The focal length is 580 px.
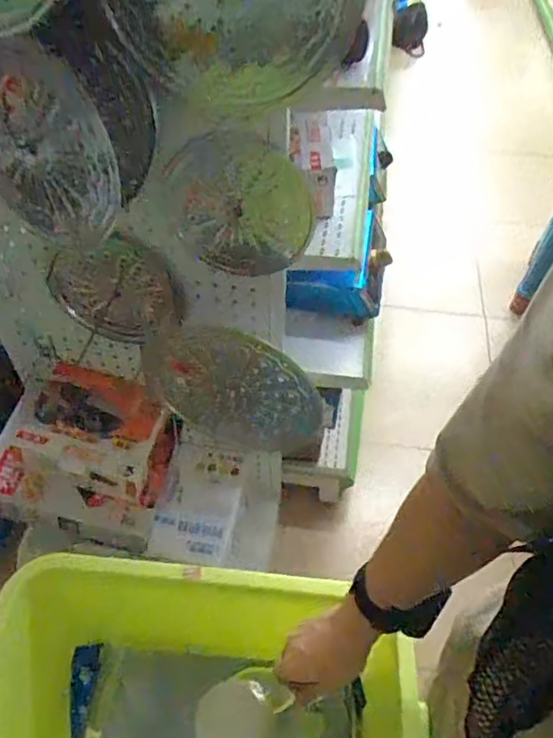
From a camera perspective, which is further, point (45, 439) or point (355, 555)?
point (355, 555)

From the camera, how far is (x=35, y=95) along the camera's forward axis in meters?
0.64

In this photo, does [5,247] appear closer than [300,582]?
No

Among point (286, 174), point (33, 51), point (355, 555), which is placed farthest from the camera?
point (355, 555)

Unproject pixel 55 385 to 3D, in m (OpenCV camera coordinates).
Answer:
(-0.454, 0.034, 1.188)

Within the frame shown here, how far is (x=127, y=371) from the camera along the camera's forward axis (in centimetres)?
122.3

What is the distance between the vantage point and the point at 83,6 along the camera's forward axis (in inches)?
21.74

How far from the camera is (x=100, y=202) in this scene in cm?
79.2

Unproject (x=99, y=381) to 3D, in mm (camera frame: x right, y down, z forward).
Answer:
(-376, 28, 1227)

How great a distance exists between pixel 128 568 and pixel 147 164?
0.53 meters

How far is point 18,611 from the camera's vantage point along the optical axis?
29.89 inches

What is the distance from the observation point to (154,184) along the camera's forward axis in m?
0.80

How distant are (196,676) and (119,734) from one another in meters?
0.12

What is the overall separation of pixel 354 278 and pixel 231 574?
2.333 ft

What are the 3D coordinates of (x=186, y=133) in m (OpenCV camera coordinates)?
(-0.117, -0.305, 0.747)

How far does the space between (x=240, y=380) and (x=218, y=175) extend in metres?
0.34

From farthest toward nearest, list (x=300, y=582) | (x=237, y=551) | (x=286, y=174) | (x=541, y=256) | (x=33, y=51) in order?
1. (x=541, y=256)
2. (x=237, y=551)
3. (x=286, y=174)
4. (x=300, y=582)
5. (x=33, y=51)

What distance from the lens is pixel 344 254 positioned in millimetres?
1034

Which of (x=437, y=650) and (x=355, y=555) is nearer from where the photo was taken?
(x=437, y=650)

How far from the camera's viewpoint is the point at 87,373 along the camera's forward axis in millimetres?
1212

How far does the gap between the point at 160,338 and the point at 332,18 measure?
1.901ft

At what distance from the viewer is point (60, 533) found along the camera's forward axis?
3.874 ft

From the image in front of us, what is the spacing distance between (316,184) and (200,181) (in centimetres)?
24.3
